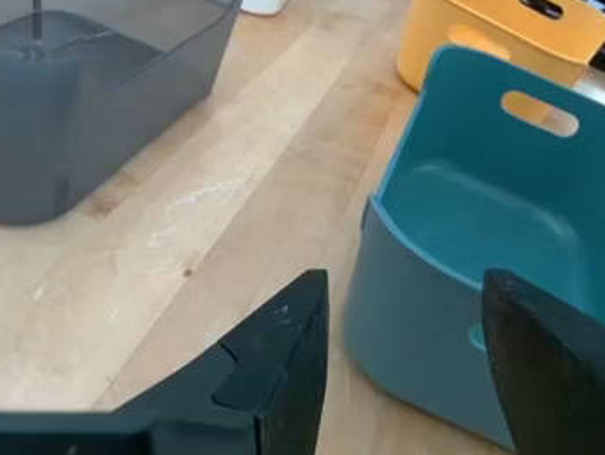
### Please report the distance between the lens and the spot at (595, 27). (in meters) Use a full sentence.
In camera coordinates, the spot at (595, 27) has a depth of 0.488m.

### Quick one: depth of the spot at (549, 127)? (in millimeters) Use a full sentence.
The spot at (549, 127) sits 330mm from the camera.

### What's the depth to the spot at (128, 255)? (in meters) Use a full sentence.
Seen from the camera, the spot at (128, 255) lies at a depth of 0.236m.

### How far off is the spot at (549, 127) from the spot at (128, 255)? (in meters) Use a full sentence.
As the crow flies, the spot at (128, 255) to the spot at (549, 127) is 0.249m.

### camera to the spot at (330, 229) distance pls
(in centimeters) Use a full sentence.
The distance between the lens and the spot at (330, 229) is 28.8cm.

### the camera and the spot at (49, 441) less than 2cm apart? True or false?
false

